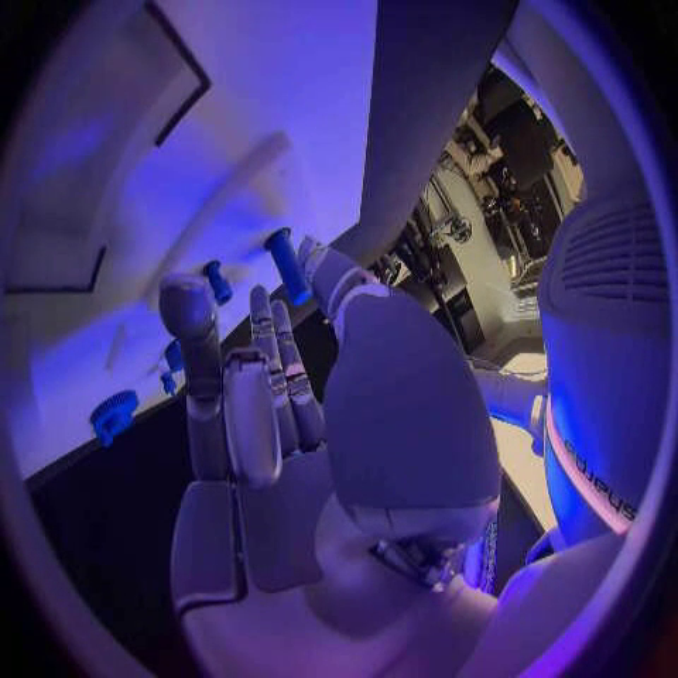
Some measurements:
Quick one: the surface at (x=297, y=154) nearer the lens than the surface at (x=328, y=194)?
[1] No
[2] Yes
[2] Yes
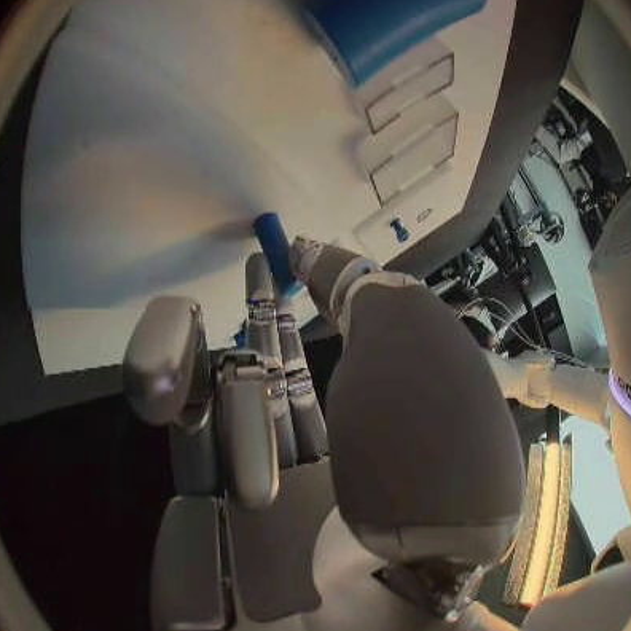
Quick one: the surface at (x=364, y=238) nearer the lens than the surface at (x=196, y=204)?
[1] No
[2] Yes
[1] No
